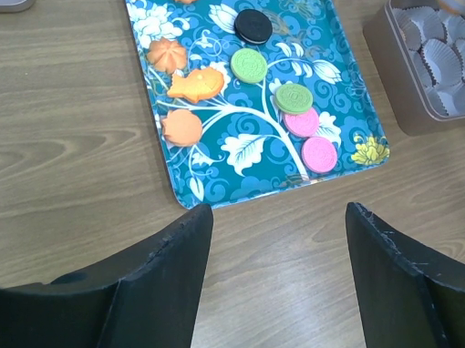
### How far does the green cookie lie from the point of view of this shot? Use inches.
16.4 inches

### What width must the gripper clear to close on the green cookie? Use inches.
1.7 inches

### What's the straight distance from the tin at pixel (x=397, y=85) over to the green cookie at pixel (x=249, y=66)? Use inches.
7.9 inches

